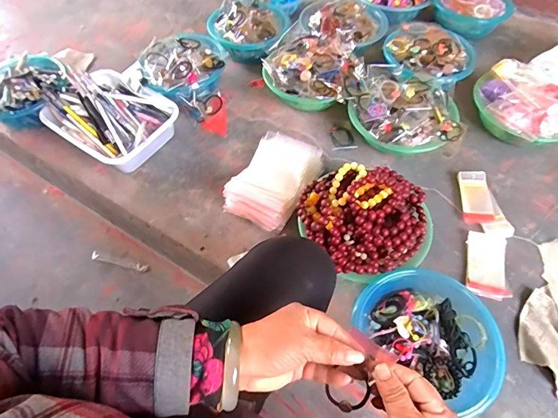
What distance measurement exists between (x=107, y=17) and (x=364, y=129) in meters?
0.919

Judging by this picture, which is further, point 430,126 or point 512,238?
point 430,126

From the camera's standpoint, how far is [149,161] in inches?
34.40

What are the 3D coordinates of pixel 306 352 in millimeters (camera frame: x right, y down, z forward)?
(25, 128, 334)

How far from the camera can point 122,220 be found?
848 millimetres

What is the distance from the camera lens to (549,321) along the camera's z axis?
65.4cm

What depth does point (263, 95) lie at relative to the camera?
97.2 cm

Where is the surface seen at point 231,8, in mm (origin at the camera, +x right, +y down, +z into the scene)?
(-128, -542, 1013)

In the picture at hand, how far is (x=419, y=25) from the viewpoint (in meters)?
0.993

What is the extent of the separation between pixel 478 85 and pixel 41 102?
103.5cm

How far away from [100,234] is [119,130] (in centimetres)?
30.7

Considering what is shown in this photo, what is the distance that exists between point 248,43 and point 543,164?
775mm

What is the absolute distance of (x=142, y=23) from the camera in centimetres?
116.5

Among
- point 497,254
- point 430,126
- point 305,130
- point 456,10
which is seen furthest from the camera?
point 456,10

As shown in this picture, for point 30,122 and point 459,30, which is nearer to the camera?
point 30,122

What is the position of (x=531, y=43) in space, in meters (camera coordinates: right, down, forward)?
(0.732, -0.480, 1.086)

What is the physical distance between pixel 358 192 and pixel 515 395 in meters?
0.411

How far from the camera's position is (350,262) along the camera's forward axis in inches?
24.49

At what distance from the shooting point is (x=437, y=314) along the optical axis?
624 millimetres

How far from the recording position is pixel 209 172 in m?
0.861

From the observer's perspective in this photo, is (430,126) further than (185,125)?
No

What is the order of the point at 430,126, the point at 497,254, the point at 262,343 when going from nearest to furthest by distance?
the point at 262,343
the point at 497,254
the point at 430,126

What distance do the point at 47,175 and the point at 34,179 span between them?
154mm
